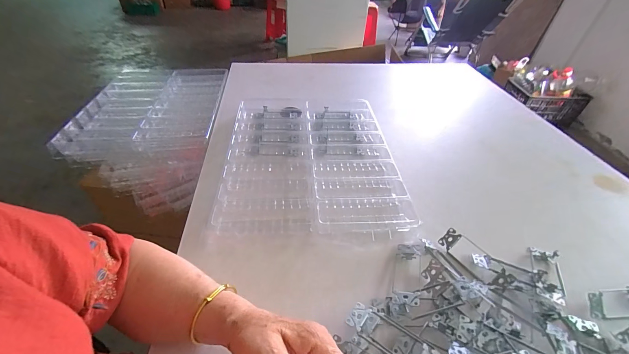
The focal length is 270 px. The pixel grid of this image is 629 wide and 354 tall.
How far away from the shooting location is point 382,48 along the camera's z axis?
5.156 ft

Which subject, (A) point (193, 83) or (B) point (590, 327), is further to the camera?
(A) point (193, 83)

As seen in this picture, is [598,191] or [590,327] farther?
[598,191]

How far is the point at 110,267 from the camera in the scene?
30.2 cm

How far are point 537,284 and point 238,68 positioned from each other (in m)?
0.958

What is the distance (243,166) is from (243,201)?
0.103 meters

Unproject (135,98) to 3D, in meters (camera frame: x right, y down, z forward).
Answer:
(-0.515, -0.226, 0.788)

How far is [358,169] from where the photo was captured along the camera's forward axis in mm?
579

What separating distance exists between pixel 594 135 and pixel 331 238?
93.18 inches

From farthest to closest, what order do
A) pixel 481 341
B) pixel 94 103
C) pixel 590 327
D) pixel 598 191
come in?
1. pixel 94 103
2. pixel 598 191
3. pixel 590 327
4. pixel 481 341

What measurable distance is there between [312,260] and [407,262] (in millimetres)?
148

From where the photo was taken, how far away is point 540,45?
83.72 inches

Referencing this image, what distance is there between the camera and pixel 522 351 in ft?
0.994

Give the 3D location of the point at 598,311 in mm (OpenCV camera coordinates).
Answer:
(377, 179, 364)

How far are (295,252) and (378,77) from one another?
0.729 metres

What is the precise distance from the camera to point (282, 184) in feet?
1.769

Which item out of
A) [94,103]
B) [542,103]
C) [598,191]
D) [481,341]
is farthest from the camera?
[542,103]

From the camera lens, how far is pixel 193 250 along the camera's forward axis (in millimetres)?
426

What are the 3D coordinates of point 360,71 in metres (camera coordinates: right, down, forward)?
(0.158, -0.360, 0.937)

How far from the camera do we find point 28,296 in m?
0.205

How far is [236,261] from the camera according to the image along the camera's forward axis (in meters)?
0.413

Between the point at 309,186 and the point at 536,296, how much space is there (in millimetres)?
374
